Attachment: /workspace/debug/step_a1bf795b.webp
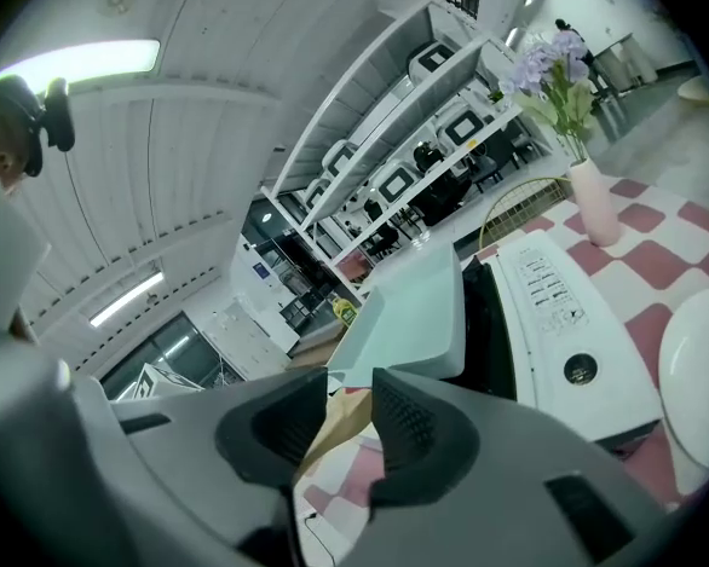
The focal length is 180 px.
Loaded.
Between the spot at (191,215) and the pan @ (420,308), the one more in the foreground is the pan @ (420,308).
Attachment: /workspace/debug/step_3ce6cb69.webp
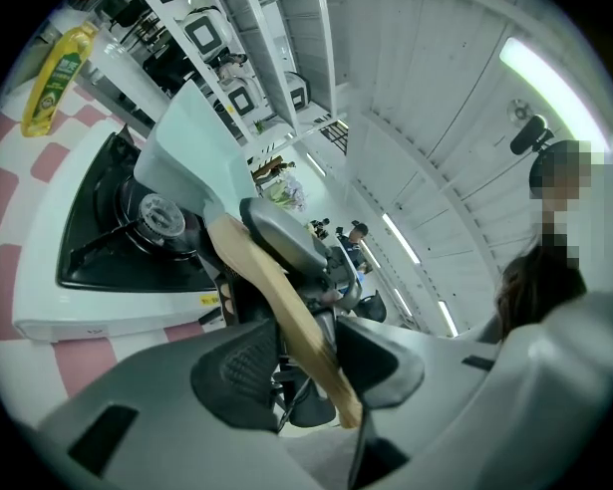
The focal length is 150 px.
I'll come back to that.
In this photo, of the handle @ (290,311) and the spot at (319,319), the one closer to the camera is the handle @ (290,311).
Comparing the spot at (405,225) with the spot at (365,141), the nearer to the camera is the spot at (365,141).
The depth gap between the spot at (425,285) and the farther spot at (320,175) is 5 ft.
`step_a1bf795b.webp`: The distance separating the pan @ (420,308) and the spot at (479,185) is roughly 6 ft.
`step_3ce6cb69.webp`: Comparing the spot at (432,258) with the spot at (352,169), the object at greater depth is the spot at (352,169).
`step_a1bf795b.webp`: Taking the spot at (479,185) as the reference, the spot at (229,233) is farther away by 5 ft.
